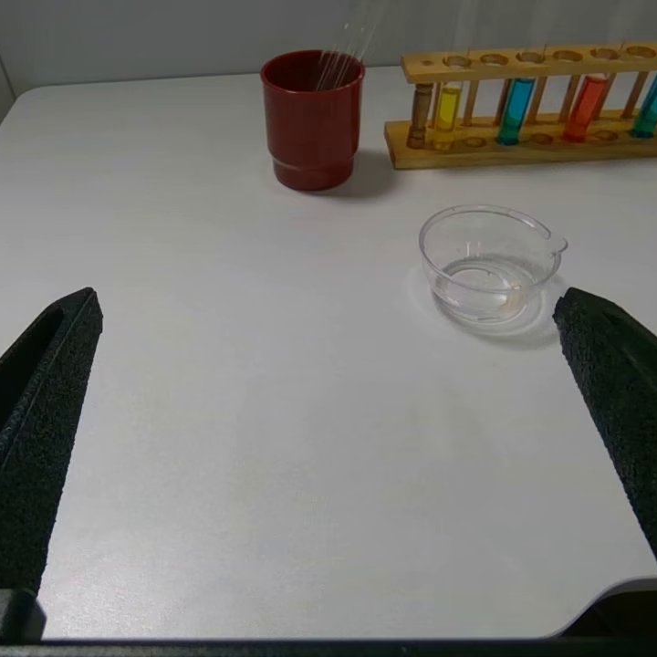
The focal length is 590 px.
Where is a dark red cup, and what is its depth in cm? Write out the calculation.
Pixel: (310, 117)
Endpoints: (312, 50), (312, 190)
Span in the image = 190 − 50 = 140 px
Physical span ≈ 11.5 cm
Depth = focal length × physical span ÷ span in the image = 590 × 11.5 ÷ 140 = 48.5 cm
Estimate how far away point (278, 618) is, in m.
0.262
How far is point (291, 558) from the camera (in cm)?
28.1
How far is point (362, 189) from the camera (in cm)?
48.5
